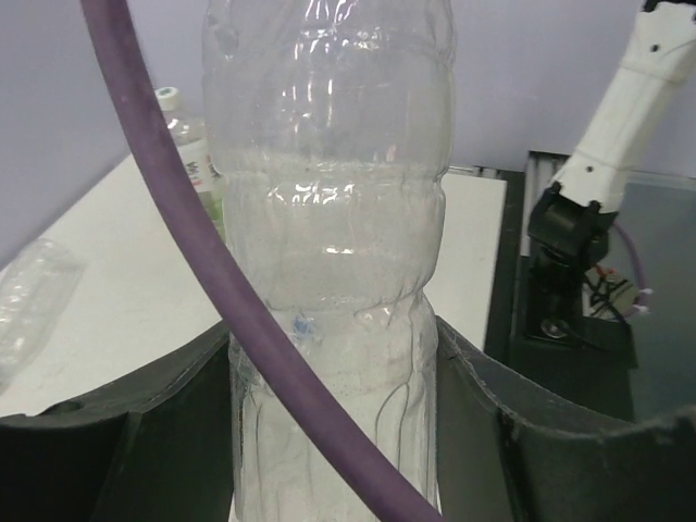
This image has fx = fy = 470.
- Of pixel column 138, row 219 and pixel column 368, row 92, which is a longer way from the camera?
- pixel column 138, row 219
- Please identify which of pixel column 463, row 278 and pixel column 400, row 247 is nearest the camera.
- pixel column 400, row 247
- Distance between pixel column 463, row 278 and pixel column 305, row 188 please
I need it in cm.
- 56.3 centimetres
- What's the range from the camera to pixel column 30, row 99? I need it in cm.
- 70.9 centimetres
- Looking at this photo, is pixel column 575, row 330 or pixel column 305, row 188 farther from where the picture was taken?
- pixel column 575, row 330
